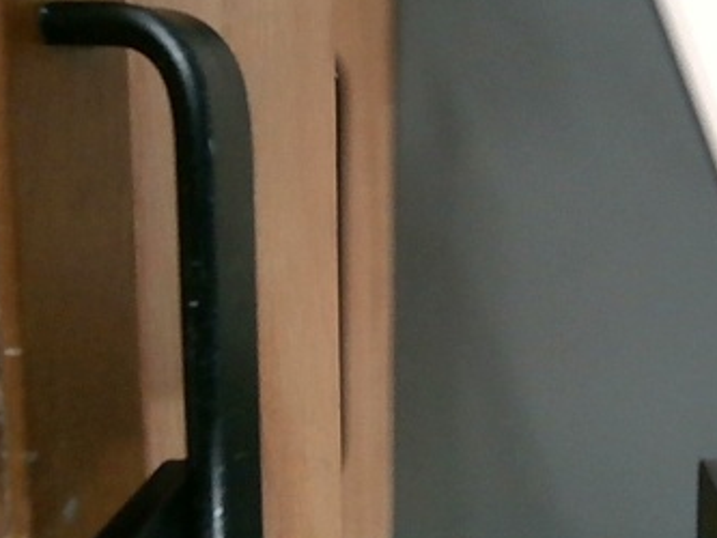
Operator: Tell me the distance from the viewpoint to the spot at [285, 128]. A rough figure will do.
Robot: 226 millimetres
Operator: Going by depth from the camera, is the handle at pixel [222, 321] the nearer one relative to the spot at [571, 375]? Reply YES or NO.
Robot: YES
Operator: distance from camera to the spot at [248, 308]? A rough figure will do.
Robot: 143 millimetres
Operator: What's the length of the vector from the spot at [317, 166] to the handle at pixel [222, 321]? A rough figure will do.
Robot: 110 millimetres
